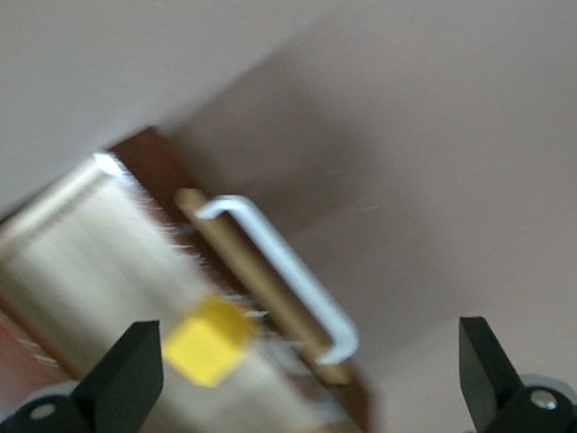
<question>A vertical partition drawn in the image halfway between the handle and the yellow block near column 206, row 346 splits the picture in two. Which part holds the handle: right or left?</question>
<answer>Right.</answer>
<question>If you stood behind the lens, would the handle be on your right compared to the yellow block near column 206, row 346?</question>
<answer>Yes.</answer>
